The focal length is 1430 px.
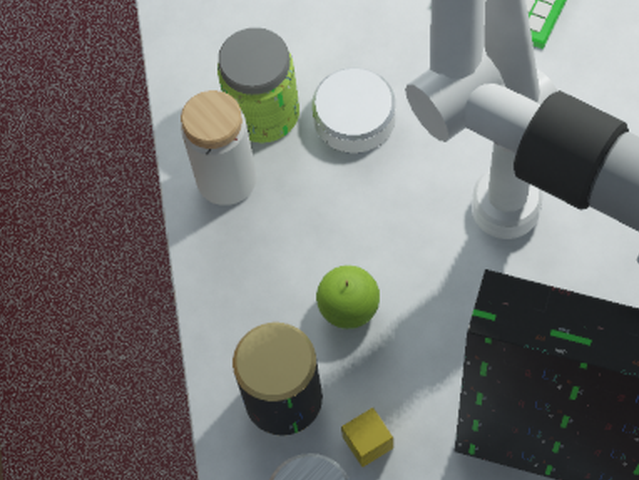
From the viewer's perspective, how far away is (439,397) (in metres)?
1.347

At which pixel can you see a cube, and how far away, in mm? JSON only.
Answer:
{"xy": [367, 437], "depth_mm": 1298}

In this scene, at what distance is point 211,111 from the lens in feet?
4.399

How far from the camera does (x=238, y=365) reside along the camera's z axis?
1255 millimetres

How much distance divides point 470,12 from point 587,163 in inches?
5.54

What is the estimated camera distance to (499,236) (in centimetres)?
140.6

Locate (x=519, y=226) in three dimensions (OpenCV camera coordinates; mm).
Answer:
(195, -13, 1386)

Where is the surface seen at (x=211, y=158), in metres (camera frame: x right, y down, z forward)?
(-0.101, -0.077, 1.350)

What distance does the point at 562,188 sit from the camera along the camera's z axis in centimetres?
102.9

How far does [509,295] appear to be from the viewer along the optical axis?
3.461 ft

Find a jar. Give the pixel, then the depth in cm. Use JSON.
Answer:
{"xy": [218, 148], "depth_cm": 133.9}

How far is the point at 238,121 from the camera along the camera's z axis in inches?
52.58

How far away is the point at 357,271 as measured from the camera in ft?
4.432

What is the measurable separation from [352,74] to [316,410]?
14.00 inches
